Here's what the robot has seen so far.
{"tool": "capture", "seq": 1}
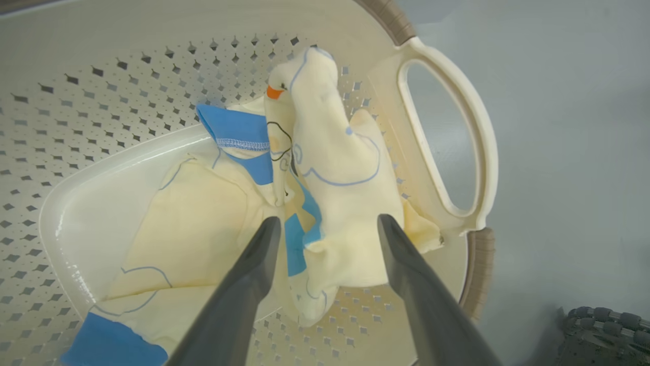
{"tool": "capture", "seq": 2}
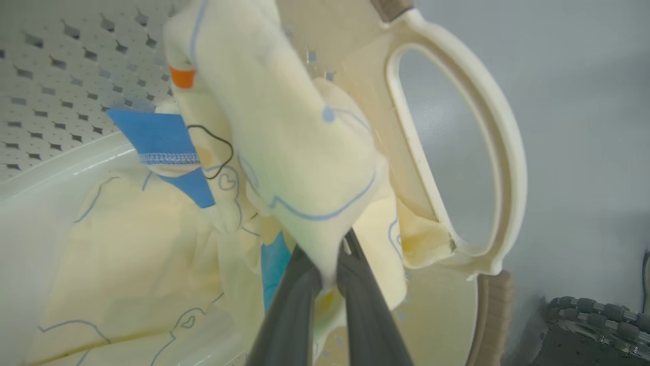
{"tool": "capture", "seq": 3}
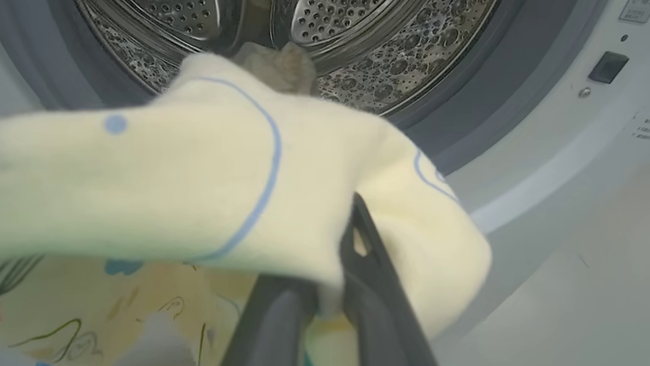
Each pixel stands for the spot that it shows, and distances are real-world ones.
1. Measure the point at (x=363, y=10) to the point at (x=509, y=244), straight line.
Estimated: 285 millimetres.
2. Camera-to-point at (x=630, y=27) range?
It's roughly 227 millimetres from the lens.
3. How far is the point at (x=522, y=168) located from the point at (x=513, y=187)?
Roughly 17 millimetres in a straight line.
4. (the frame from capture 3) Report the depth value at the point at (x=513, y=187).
Depth: 306 millimetres.
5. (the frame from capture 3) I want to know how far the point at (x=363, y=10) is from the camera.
About 450 millimetres from the camera.
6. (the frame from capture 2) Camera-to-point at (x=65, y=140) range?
Roughly 138 millimetres.
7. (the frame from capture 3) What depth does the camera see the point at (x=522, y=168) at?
It's 295 millimetres away.
